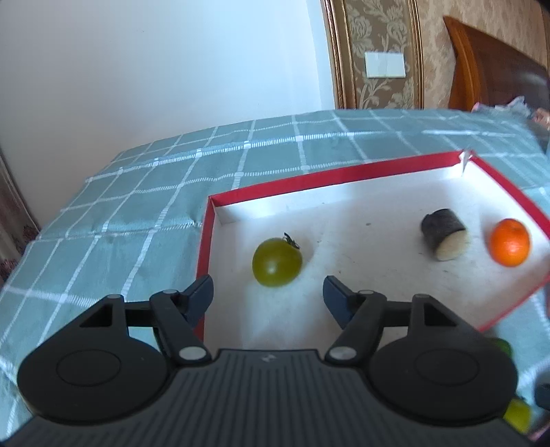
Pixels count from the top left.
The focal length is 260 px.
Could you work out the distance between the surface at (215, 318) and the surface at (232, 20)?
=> about 79.0 cm
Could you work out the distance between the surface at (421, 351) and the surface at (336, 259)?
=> about 14.3 cm
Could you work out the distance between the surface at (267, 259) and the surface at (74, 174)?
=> about 89.2 cm
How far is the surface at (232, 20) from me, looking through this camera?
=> about 59.5 cm
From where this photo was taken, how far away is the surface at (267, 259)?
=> about 16.9 cm
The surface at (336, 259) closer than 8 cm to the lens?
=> nope
